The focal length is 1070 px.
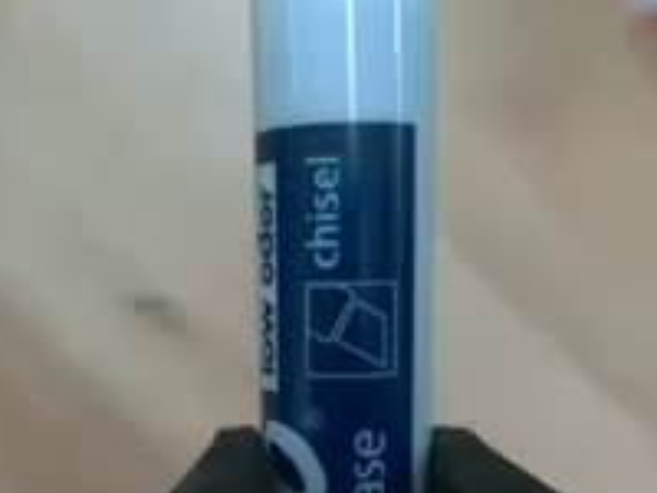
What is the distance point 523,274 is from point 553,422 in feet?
0.11

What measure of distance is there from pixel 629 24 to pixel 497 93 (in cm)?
3.2

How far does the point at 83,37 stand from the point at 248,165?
0.150ft

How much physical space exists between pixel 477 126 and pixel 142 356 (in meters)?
0.09

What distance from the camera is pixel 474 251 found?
236 mm

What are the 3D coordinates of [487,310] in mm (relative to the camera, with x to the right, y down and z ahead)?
(34, 14, 236)

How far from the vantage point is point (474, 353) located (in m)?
0.24

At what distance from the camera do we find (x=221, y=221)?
0.23 m

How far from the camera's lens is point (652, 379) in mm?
238

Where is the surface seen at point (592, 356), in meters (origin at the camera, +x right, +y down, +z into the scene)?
(0.057, 0.024, 0.237)

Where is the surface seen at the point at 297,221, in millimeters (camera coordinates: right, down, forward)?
(-3, -2, 98)

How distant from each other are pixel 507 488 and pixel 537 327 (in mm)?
149

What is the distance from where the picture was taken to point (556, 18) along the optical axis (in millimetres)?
237

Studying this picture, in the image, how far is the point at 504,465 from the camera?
0.317ft

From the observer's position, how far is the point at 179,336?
23.2 cm

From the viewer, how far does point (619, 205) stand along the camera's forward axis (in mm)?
238

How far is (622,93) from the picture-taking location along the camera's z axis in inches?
9.36

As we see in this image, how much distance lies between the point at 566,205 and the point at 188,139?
83 millimetres
